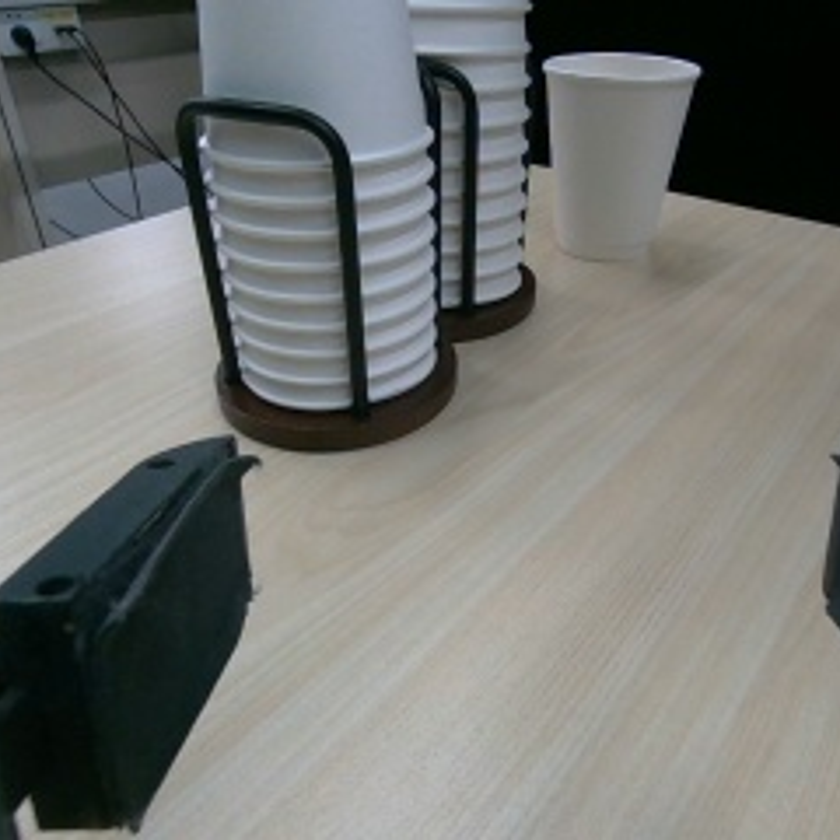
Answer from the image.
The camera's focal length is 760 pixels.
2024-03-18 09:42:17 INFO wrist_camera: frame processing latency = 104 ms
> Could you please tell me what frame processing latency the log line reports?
The reported frame processing latency is 104 ms.
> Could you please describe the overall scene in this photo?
Two stacks of white cups sit in black wire holders with dark brown round bases on a light wood-grain table, with another white cup standing by itself nearby. Black gripper fingers show at the left and right edges of the view. Behind the table there are some dark cables on the left and a black area on the right.
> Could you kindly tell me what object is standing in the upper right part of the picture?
It is a plain white cup.
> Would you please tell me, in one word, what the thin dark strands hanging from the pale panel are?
Cables
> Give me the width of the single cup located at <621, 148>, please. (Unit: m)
roughly 0.070 m
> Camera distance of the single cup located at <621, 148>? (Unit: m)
roughly 0.417 m
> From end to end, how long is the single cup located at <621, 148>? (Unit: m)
roughly 0.121 m
